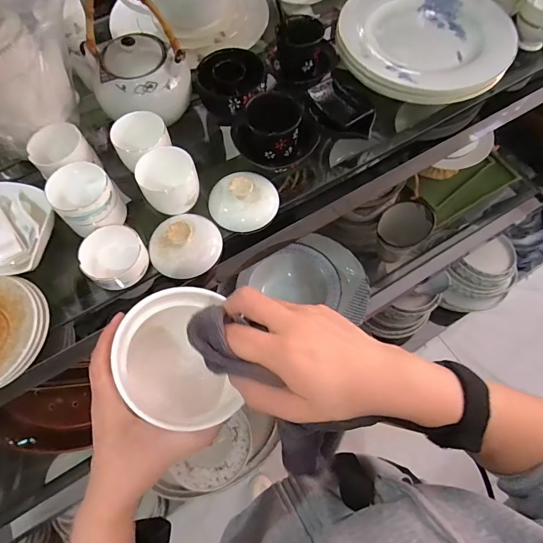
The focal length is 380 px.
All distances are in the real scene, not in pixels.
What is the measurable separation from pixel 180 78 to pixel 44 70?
0.172 m

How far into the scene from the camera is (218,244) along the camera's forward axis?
0.506 m

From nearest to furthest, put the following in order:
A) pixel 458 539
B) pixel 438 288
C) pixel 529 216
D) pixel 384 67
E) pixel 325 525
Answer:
pixel 458 539 < pixel 325 525 < pixel 384 67 < pixel 438 288 < pixel 529 216

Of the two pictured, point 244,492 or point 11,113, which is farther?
point 244,492

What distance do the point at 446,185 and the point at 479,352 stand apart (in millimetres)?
719

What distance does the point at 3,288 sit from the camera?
1.455 feet

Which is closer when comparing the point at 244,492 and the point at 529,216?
the point at 244,492

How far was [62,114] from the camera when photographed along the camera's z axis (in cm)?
55.5

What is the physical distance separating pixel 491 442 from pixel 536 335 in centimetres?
136.6

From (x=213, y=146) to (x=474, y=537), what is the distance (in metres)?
0.666

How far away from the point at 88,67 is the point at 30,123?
4.48 inches

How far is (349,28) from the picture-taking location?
0.627 m

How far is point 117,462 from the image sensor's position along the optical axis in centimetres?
28.4

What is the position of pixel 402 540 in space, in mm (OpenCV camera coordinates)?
(79, 163, 226)

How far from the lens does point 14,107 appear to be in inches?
19.80

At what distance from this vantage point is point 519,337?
4.501 ft

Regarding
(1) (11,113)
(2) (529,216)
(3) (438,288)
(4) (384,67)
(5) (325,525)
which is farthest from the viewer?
(2) (529,216)

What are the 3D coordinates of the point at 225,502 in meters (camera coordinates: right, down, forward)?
(-0.141, 0.718, 1.168)

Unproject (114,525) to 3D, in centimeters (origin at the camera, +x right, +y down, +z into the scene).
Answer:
(-11.8, 19.0, 28.2)

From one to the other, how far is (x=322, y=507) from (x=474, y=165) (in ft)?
2.744

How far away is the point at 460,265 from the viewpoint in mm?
1181

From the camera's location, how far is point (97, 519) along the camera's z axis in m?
0.277

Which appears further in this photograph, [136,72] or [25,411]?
[25,411]
